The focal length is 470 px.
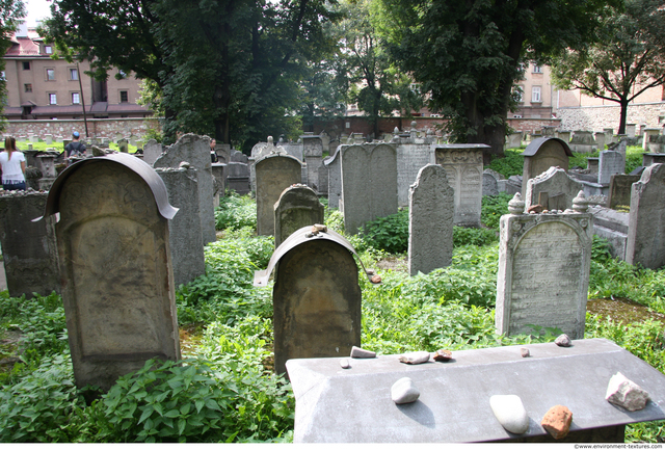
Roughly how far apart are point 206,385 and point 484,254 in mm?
5113

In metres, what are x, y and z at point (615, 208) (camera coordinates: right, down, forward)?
(6.08, -0.36, 9.99)

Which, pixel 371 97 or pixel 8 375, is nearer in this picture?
pixel 8 375

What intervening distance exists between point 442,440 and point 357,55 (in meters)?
37.4

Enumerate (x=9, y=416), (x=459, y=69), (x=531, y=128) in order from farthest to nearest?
(x=531, y=128) → (x=459, y=69) → (x=9, y=416)

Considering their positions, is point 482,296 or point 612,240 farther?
point 612,240

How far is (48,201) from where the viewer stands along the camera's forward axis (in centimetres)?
334

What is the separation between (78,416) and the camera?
3.27 meters

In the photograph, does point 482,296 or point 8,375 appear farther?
point 482,296

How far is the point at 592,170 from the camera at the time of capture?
1634 centimetres

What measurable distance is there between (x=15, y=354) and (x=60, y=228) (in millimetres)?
1844

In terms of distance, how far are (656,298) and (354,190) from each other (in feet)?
17.5

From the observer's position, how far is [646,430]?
134 inches

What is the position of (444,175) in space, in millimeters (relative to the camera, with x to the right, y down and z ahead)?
(1640, -732, 6836)

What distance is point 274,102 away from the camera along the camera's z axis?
2398 cm

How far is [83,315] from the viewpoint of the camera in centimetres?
362

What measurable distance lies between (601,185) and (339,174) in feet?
22.8

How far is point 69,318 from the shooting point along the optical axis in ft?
11.8

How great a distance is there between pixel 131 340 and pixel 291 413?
1.41 metres

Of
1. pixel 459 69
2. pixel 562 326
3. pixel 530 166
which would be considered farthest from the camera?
pixel 459 69

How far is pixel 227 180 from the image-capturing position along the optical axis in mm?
15352

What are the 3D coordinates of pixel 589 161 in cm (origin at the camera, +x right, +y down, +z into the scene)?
(911, -225, 1650)

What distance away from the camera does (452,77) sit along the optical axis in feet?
63.7
